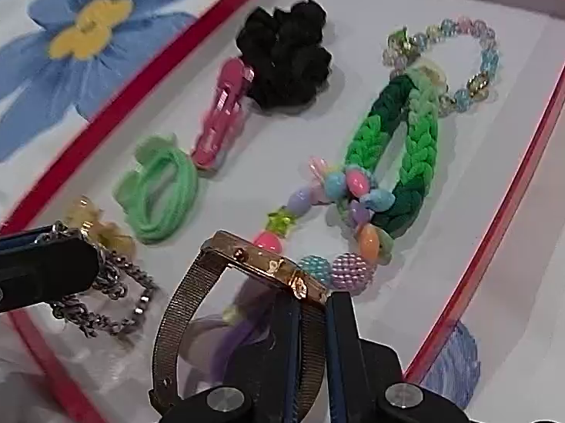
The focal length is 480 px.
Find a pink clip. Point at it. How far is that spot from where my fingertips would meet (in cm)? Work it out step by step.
Where the fingertips would meet: at (310, 313), depth ≈ 12.9 cm
Pink clip: at (225, 115), depth ≈ 23.2 cm
Ahead = object depth - fingertip depth = 23.2 - 12.9 = 10.3 cm
Right of the fingertips ≈ -4.1 cm
Down from the fingertips ≈ -7.0 cm
Distance = √(ahead² + right² + down²) = √(10.3² + (-4.1)² + (-7.0)²) = 13.1 cm
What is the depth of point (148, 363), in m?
0.175
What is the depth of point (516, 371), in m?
0.134
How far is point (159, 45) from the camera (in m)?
0.294
